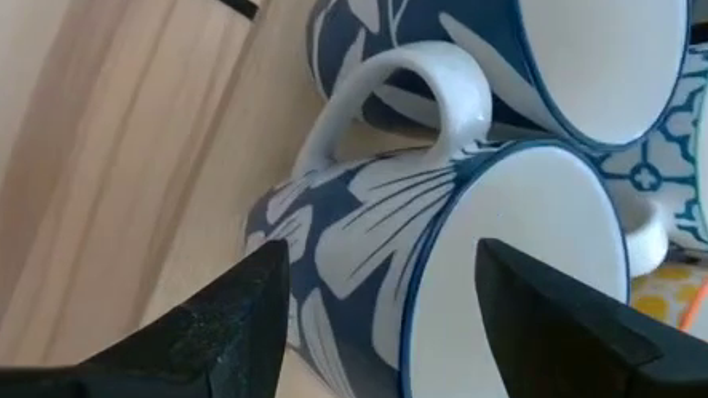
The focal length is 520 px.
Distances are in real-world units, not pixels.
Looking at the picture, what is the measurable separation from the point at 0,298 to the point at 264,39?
0.689 ft

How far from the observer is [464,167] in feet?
0.385

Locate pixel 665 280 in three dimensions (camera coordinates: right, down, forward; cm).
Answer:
(10.7, 2.8, 18.3)

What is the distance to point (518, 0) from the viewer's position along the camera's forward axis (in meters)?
0.114

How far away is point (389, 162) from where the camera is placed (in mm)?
136

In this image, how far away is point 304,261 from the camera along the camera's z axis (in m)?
0.139

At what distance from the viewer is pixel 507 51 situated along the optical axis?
0.392 ft

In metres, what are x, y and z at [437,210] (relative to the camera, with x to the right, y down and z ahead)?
(0.018, 0.002, 0.112)

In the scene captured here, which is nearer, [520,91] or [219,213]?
[520,91]

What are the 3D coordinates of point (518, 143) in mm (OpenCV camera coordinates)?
(38, -13, 121)

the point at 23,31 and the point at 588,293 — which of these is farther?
the point at 23,31

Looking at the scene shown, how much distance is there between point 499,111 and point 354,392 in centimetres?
7.8

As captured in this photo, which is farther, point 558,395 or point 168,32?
point 168,32

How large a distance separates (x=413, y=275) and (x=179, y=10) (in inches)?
10.88

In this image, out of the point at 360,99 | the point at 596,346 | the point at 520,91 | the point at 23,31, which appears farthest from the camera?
the point at 23,31

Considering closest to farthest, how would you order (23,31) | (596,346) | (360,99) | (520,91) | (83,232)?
(596,346), (520,91), (360,99), (23,31), (83,232)

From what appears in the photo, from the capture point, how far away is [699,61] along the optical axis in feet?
0.589

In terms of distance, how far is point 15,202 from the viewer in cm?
27.4

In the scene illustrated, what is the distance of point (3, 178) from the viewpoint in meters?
0.269

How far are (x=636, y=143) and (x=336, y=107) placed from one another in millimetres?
85

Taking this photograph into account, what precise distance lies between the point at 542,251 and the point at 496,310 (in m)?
0.045

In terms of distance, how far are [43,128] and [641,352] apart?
303mm

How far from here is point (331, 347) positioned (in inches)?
4.99
